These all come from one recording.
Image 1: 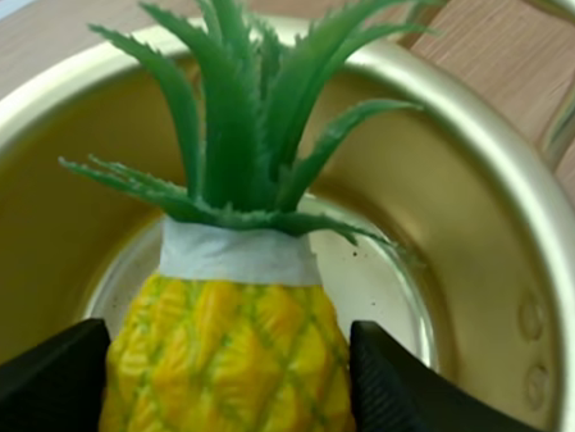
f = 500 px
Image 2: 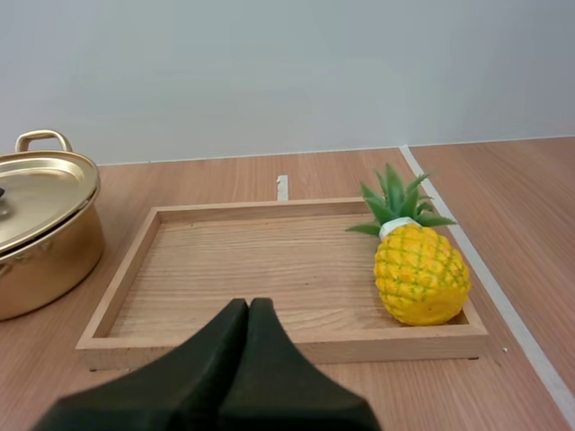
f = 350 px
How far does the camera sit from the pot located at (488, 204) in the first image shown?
From where the picture was taken, the pot located at (488, 204) in the first image shown is about 12.0 centimeters away.
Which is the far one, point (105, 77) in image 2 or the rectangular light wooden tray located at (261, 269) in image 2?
From the camera's viewpoint, the farther of point (105, 77) in image 2 and the rectangular light wooden tray located at (261, 269) in image 2 is point (105, 77) in image 2.
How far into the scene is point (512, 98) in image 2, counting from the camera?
From where the picture was taken, point (512, 98) in image 2 is about 43.3 centimeters away.
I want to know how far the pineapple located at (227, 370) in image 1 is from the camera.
The pineapple located at (227, 370) in image 1 sits 9.1 centimeters from the camera.
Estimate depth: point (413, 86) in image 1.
Looking through the camera, point (413, 86) in image 1 is about 12.0 centimeters away.
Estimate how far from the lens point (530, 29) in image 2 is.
Looking through the camera, point (530, 29) in image 2 is about 38.3 centimeters away.
